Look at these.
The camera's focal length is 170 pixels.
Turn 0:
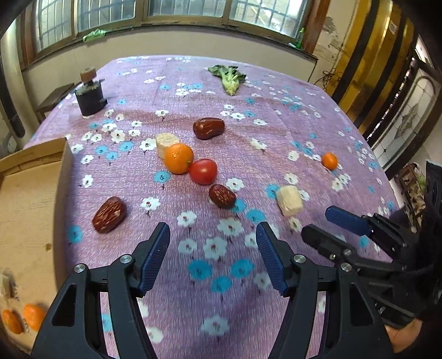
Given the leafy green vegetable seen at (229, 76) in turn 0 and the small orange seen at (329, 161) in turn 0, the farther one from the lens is the leafy green vegetable.
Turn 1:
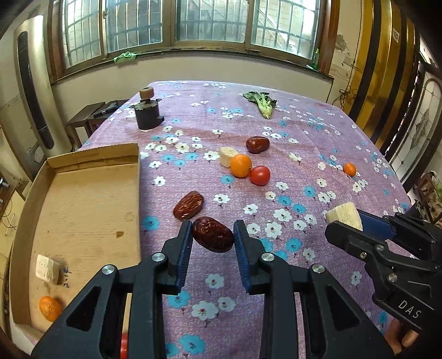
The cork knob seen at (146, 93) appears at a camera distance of 31.8 cm.
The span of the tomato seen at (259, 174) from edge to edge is 3.3 cm.
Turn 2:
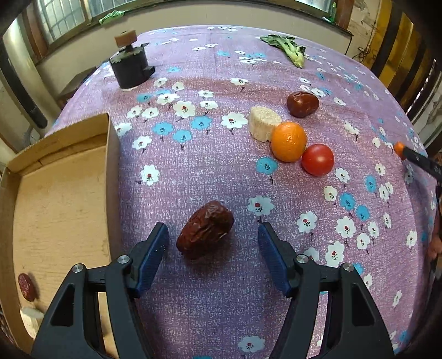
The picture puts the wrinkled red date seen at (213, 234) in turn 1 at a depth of 10.9 cm.
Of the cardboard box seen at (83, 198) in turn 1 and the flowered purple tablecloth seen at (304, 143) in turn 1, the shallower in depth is the cardboard box.
